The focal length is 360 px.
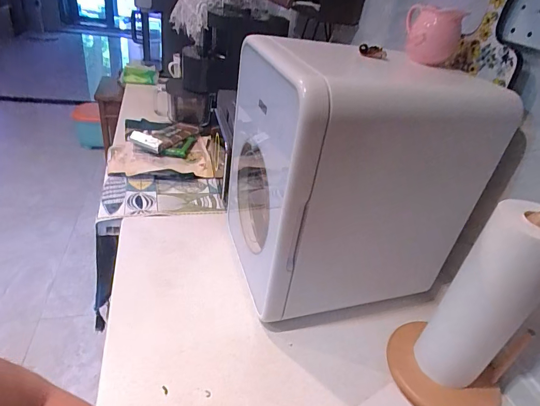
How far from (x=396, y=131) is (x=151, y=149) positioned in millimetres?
719

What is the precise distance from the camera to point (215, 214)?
85.7 cm

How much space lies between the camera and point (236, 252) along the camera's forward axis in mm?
722

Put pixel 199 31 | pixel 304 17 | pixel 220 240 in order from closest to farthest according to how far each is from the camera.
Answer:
pixel 220 240 → pixel 304 17 → pixel 199 31

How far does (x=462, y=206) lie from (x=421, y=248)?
9.4cm

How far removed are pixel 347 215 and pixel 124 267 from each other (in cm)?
43.4

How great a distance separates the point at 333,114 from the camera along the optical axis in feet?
1.32

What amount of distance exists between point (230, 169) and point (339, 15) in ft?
1.81

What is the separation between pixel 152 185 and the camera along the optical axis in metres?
0.92

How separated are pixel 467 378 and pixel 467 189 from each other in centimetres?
27.7

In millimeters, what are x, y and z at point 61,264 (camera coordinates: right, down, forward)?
(-986, 290, 1711)

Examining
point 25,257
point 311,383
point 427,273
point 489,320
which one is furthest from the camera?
point 25,257

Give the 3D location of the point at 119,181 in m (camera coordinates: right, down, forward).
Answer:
(-0.381, -0.054, 0.912)

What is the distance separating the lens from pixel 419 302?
2.180 feet

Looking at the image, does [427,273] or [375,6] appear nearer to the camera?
[427,273]

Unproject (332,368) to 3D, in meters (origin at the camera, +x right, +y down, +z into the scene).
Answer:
(0.096, 0.252, 0.550)

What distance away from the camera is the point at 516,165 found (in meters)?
0.54

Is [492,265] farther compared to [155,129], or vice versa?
[155,129]

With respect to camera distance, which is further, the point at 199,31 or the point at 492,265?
the point at 199,31

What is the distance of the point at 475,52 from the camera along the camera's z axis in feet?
1.83

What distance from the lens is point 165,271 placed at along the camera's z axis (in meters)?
0.69

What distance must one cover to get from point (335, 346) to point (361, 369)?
0.172 feet

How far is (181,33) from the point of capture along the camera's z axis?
146.6cm
